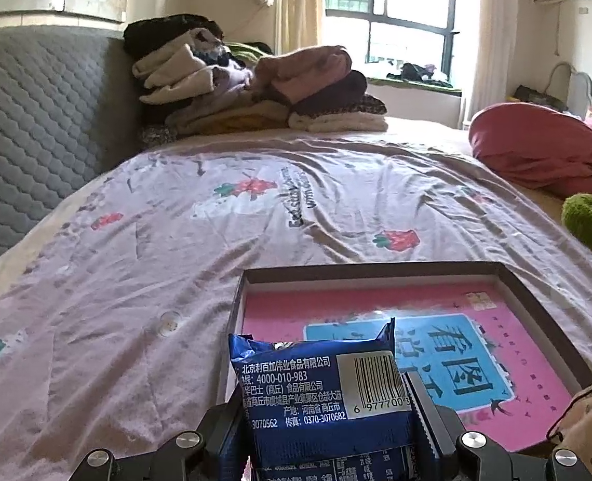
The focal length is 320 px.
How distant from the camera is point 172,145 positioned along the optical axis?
3.451 feet

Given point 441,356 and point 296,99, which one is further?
point 296,99

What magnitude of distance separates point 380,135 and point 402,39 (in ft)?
8.991

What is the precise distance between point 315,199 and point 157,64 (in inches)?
41.42

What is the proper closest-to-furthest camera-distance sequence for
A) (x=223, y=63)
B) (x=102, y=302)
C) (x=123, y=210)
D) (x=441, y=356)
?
1. (x=441, y=356)
2. (x=102, y=302)
3. (x=123, y=210)
4. (x=223, y=63)

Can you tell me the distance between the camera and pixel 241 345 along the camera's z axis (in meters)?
0.103

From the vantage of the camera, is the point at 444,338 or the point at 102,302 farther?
the point at 102,302

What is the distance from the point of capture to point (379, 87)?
258.4cm

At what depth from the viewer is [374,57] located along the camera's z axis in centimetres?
300.9

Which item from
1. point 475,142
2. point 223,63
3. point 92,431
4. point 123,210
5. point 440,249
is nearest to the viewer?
point 92,431

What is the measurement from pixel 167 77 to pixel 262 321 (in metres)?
1.162

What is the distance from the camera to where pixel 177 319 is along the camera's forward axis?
0.986ft

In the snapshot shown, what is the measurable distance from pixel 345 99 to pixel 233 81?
456mm

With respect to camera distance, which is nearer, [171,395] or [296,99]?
[171,395]

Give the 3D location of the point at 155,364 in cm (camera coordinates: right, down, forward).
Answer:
(-12.8, 10.3, 25.0)

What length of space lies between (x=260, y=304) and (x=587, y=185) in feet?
2.746

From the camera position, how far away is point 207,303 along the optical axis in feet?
1.058

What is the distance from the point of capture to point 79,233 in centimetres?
47.8

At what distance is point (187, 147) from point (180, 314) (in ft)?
2.384

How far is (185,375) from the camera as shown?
243mm

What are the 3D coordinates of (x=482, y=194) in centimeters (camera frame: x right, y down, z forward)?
(38.6, -11.1, 59.1)

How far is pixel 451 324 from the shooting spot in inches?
11.12

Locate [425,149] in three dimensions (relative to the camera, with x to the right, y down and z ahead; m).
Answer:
(0.386, -0.293, 0.910)
